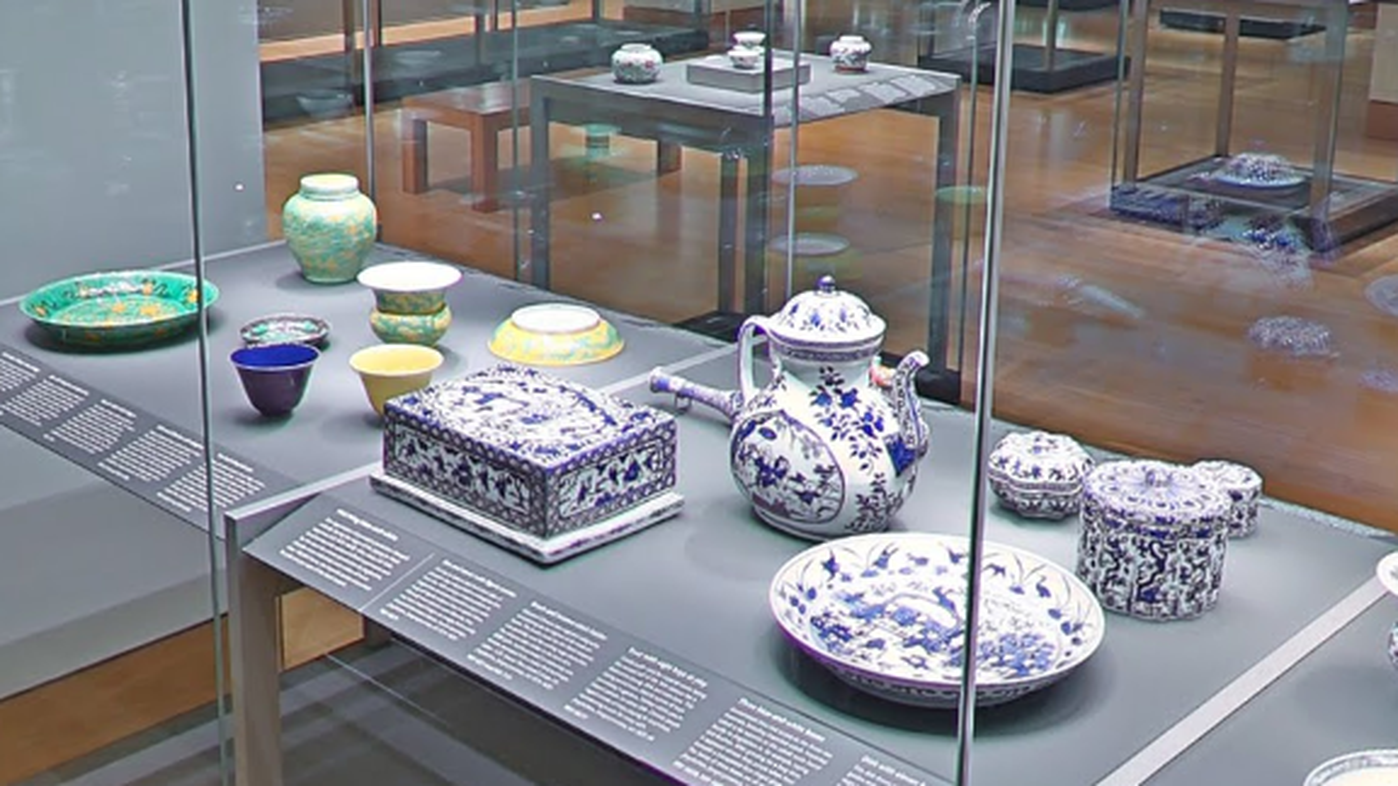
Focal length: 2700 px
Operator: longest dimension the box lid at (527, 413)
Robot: 0.27 metres
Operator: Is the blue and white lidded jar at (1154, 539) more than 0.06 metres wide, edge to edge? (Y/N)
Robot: Y
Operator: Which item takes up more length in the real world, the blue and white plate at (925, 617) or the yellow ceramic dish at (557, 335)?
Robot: The blue and white plate
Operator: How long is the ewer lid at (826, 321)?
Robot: 0.10 metres
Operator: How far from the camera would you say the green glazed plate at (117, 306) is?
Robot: 3.06 metres
